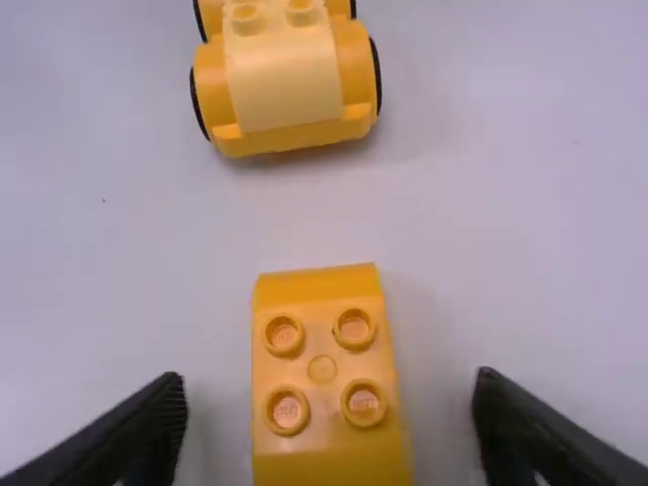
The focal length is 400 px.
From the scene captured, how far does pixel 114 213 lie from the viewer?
0.14 m

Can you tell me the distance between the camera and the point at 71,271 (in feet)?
0.42

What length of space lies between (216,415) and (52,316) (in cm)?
6.3

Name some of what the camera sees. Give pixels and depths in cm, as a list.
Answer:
- orange block [322,370]: 8.7 cm

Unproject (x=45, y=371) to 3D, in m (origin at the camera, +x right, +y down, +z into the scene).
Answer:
(-0.081, 0.036, 0.114)

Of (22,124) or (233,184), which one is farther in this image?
(22,124)

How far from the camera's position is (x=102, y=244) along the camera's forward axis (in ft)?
0.43

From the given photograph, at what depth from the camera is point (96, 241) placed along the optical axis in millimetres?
134

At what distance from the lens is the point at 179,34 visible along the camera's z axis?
185mm

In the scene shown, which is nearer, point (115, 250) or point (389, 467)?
point (389, 467)

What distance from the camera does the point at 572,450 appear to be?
0.06m

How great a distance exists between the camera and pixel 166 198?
0.14m

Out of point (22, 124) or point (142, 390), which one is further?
point (22, 124)

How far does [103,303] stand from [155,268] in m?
0.02

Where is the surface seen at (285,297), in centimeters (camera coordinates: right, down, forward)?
(-1.0, 1.2, 9.5)

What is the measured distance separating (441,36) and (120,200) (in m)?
0.15

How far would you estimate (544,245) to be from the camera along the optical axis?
120mm

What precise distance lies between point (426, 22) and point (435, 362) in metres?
0.15
